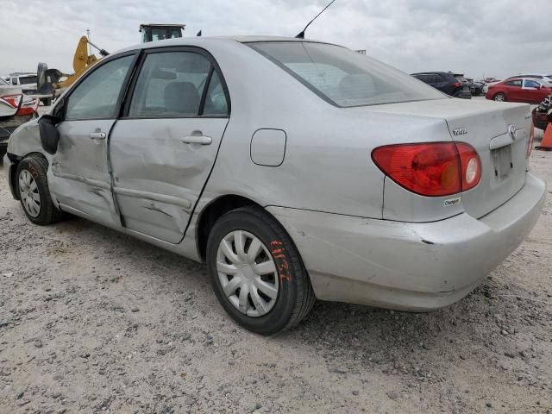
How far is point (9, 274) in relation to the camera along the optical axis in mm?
3186

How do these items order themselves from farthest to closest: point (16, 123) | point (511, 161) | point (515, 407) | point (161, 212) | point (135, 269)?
point (16, 123) → point (135, 269) → point (161, 212) → point (511, 161) → point (515, 407)

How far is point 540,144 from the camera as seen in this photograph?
8883 mm

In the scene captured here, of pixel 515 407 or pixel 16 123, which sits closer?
pixel 515 407

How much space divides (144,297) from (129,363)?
0.68 metres

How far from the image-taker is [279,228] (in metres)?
2.14

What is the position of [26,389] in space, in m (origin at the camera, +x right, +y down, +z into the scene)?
(-1.10, 0.81, 2.03)

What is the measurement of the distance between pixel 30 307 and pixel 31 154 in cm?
181

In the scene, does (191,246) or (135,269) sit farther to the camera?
(135,269)

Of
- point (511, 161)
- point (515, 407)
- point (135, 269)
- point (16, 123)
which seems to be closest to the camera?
point (515, 407)

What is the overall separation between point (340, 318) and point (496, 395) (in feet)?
2.87

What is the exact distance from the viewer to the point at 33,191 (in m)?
4.04

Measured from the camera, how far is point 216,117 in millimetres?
2385

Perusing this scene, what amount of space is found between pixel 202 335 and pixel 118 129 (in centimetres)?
141

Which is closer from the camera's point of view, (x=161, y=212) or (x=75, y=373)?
(x=75, y=373)

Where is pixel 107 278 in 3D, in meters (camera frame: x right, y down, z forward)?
(-1.15, 0.48, 3.12)

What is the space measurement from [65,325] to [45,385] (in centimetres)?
52

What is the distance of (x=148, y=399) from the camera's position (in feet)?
6.43

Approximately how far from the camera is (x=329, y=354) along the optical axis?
226 cm

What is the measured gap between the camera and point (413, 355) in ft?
7.34

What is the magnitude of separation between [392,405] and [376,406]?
0.23 ft

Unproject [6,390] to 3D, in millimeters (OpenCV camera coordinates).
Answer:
(-1190, 809, 2023)

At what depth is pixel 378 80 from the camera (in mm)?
2541
